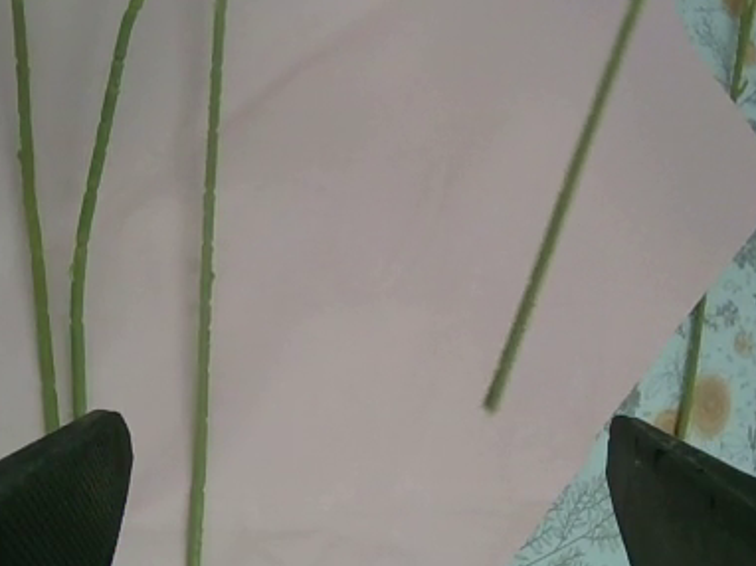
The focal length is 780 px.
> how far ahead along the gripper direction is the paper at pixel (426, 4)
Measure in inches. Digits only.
12.4
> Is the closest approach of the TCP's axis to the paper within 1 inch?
No.
